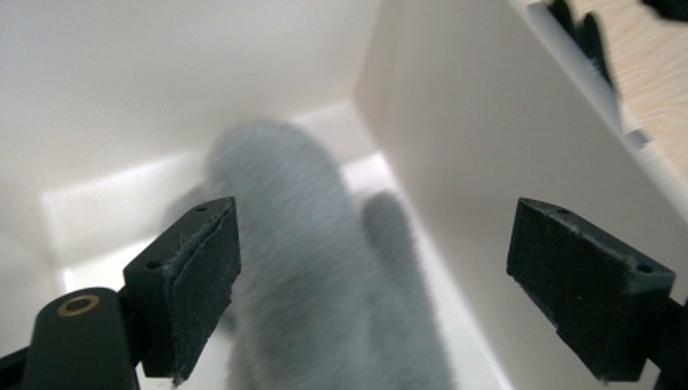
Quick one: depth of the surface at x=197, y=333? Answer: About 7.0 cm
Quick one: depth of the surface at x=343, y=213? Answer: About 20.6 cm
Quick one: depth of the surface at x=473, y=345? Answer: About 21.6 cm
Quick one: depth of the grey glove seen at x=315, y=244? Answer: About 19.0 cm
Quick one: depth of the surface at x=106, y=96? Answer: About 17.9 cm
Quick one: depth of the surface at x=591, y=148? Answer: About 13.2 cm
